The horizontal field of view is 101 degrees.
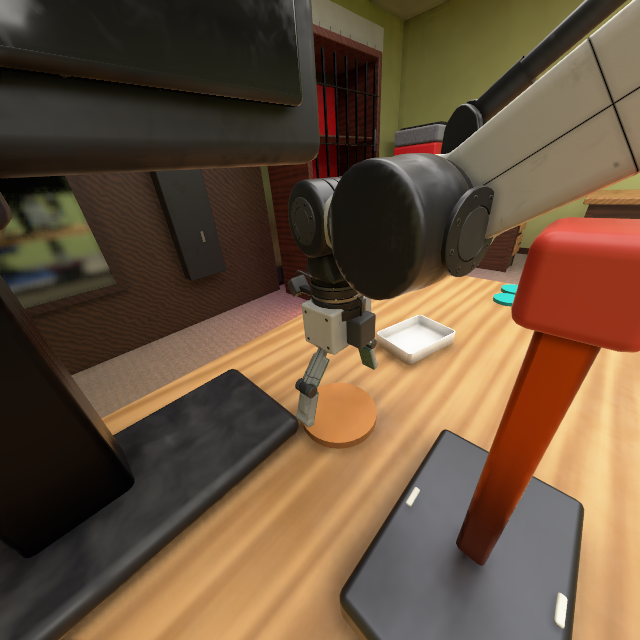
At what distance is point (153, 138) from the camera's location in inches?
11.29

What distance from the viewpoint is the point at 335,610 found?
0.23m

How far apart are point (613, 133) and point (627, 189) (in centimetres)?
406.9

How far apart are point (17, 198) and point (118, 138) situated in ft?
6.29

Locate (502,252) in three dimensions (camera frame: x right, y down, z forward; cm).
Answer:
(199.2, -73.7, 284.6)

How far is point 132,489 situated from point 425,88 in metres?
4.79

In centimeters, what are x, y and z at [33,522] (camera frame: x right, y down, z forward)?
(-27.7, 19.6, 25.2)

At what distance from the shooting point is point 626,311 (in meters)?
0.09

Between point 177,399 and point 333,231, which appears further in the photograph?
point 177,399

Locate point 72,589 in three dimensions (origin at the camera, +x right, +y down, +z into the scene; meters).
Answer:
(-0.224, 0.244, 0.236)

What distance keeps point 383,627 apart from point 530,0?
15.119 ft

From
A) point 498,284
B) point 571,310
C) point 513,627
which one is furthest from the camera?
point 498,284

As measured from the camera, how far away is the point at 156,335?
2160 mm

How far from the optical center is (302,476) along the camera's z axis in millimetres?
340

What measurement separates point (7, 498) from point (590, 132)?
0.48 meters

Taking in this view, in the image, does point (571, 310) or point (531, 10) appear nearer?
point (571, 310)

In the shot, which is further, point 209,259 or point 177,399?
point 209,259

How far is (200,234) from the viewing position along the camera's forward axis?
2.06 metres

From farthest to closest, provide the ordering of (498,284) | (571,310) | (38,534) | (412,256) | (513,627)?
(498,284) → (38,534) → (513,627) → (412,256) → (571,310)

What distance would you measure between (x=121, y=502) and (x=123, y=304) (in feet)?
6.79

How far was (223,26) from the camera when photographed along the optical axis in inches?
11.06

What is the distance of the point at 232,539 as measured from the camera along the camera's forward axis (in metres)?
0.28

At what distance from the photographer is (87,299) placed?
1.75m
